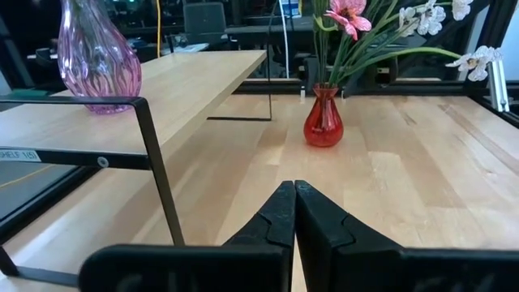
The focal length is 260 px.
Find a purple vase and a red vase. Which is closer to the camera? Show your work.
Purple vase: at (98, 61), depth ~ 20.6 cm
Red vase: at (323, 124), depth ~ 44.8 cm
Compare the depths: 20.6 < 44.8
Closer to the camera: purple vase
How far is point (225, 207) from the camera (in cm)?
33.9
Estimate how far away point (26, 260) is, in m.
0.278
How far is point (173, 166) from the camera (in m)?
0.432
